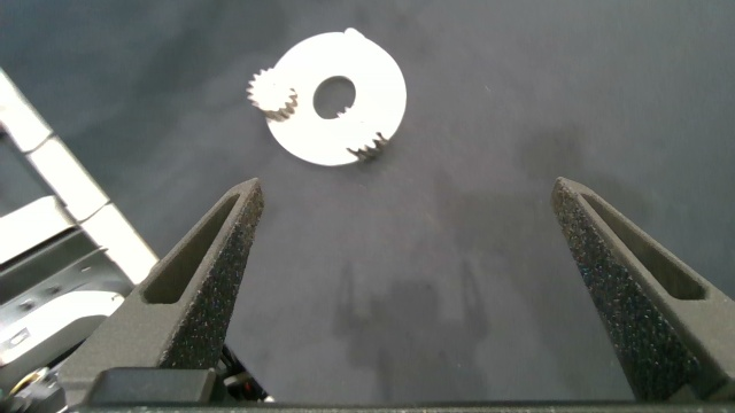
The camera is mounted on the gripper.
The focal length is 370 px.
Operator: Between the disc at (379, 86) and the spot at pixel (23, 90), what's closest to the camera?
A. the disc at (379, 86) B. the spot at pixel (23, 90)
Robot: A. the disc at (379, 86)
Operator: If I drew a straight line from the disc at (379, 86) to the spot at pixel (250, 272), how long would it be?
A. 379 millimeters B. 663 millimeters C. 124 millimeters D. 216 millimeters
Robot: D. 216 millimeters
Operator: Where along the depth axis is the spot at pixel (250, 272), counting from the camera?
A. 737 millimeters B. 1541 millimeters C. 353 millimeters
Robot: C. 353 millimeters
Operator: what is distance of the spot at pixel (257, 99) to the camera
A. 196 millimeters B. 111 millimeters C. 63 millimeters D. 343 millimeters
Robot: D. 343 millimeters
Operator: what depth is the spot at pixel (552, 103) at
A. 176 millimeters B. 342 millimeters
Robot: B. 342 millimeters
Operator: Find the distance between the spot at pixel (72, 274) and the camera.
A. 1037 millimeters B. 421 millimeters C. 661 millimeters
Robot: B. 421 millimeters
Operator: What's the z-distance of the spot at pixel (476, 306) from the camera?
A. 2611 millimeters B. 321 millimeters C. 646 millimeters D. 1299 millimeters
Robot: B. 321 millimeters
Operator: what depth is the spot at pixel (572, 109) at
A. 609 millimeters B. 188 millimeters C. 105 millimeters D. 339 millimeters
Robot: D. 339 millimeters
